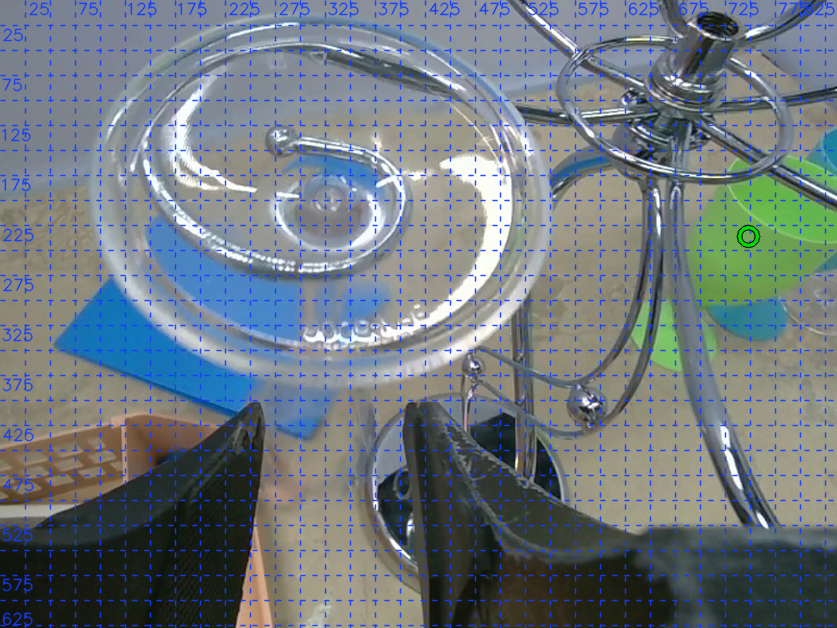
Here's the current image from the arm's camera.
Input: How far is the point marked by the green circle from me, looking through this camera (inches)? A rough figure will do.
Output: 14 in.
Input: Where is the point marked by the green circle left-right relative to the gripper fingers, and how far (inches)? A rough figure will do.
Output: Right 10 in.
